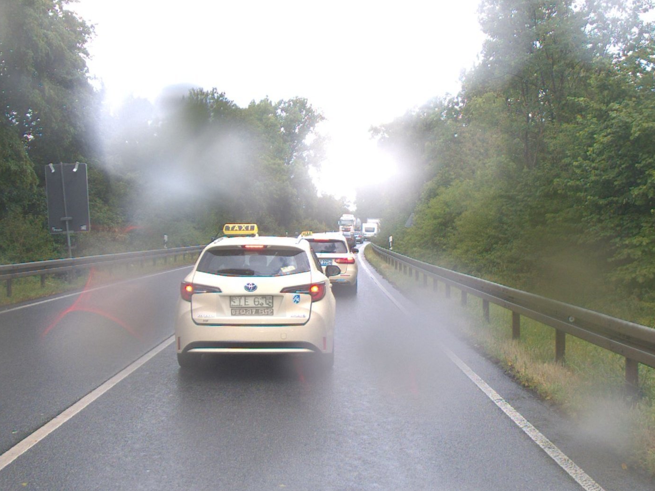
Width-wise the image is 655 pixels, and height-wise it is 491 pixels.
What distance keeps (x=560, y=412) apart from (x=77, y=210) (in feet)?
62.9

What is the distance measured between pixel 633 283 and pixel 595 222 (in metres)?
2.03

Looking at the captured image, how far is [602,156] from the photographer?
16.7 m

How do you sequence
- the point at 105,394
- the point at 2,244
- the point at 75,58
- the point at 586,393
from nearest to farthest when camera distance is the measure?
1. the point at 586,393
2. the point at 105,394
3. the point at 2,244
4. the point at 75,58

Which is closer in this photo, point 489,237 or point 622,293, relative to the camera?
point 622,293

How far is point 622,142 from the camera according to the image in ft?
49.4

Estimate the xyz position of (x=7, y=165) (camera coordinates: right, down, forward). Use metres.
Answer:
(-9.25, -2.20, 22.04)

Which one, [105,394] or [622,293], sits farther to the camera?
[622,293]

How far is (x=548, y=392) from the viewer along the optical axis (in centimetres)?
707

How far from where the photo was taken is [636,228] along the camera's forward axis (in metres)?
15.9

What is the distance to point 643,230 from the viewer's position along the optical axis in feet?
50.9

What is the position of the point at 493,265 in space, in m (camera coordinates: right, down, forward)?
(5.43, 0.63, 24.79)

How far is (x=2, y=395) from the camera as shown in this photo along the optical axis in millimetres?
7151

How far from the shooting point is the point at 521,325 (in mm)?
11952

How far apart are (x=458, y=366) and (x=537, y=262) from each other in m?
13.4

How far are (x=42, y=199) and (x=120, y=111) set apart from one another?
770 inches

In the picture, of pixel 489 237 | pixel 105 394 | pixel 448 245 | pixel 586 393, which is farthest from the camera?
pixel 448 245

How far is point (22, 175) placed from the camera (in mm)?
22587

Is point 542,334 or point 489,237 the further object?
point 489,237

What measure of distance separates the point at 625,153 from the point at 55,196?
16.3m

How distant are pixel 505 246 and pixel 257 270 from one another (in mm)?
16618

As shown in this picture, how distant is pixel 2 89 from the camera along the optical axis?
72.6ft

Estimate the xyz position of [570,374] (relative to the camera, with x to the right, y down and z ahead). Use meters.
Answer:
(2.55, 1.28, 7.97)
